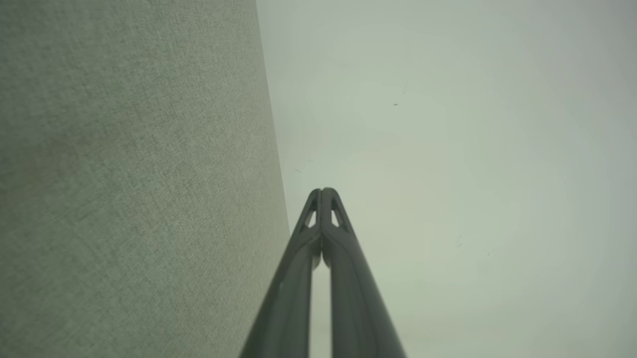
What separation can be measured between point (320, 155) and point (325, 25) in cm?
28.3

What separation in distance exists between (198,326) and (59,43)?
22.5cm

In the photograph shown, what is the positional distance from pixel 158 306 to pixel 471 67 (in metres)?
0.624

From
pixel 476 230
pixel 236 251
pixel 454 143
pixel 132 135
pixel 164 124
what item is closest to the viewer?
pixel 132 135

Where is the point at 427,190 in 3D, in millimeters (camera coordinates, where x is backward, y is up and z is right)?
(-607, 1, 270)

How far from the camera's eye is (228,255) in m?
0.276

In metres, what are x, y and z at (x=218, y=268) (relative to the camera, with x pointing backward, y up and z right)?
(-0.252, -0.082, -0.107)

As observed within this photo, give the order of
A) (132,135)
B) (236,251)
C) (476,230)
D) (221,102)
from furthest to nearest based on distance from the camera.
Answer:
(476,230) > (236,251) > (221,102) > (132,135)

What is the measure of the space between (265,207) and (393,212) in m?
0.370

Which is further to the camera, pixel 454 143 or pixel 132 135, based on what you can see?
pixel 454 143

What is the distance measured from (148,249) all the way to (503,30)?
640 millimetres

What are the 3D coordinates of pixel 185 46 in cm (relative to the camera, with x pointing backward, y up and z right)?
(-19.6, 12.0, -11.2)

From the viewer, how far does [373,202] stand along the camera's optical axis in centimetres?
64.1

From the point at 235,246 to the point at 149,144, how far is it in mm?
165

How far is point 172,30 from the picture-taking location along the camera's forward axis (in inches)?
7.02

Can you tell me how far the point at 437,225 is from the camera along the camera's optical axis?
0.634m

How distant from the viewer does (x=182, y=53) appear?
7.54 inches

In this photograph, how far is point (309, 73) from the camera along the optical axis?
53.1 cm

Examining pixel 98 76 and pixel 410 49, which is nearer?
pixel 98 76

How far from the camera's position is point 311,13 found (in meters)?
0.475

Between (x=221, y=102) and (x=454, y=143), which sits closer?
(x=221, y=102)

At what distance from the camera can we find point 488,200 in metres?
0.588

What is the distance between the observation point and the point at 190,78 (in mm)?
206
